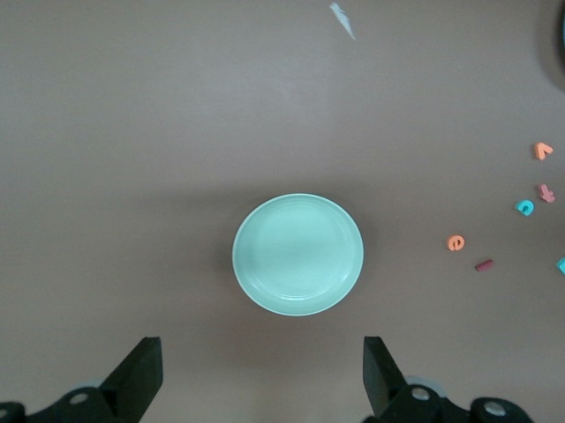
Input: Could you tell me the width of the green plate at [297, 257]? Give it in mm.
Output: 197 millimetres
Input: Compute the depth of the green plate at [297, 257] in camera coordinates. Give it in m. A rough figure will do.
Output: 0.54 metres
